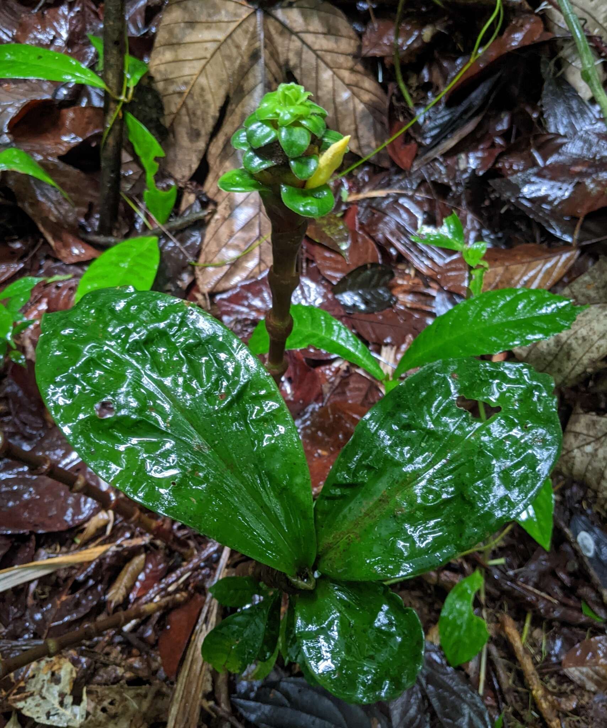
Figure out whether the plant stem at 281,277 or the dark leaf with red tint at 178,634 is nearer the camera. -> The dark leaf with red tint at 178,634 and the plant stem at 281,277 differ in depth, and the closer of them is the plant stem.
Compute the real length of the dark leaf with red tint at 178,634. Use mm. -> The longest side of the dark leaf with red tint at 178,634 is approximately 62 mm.
